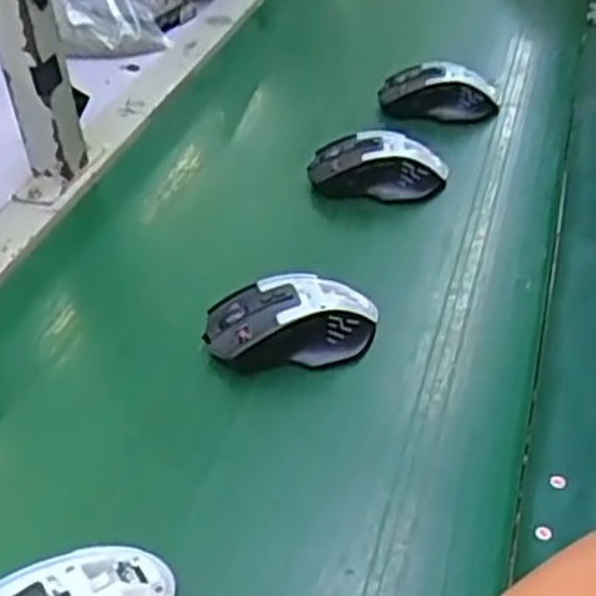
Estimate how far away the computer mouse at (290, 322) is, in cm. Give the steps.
Edge pixels: (205, 326), (378, 317)
Actual span ≈ 11.6 cm
Span in pixels = √((378 − 205)² + (326 − 317)²) = 173 px
Focal length ≈ 830 px
Depth = focal length × actual span ÷ span in pixels = 830 × 11.6 ÷ 173 = 55.7 cm
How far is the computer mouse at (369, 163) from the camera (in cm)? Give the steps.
Edge pixels: (307, 168), (448, 168)
Actual span ≈ 11.9 cm
Span in pixels = 448 − 307 = 141 px
Depth = focal length × actual span ÷ span in pixels = 830 × 11.9 ÷ 141 = 70.0 cm
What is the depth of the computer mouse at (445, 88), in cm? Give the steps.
Edge pixels: (377, 93), (497, 93)
Actual span ≈ 11.5 cm
Span in pixels = 497 − 377 = 120 px
Depth = focal length × actual span ÷ span in pixels = 830 × 11.5 ÷ 120 = 79.5 cm
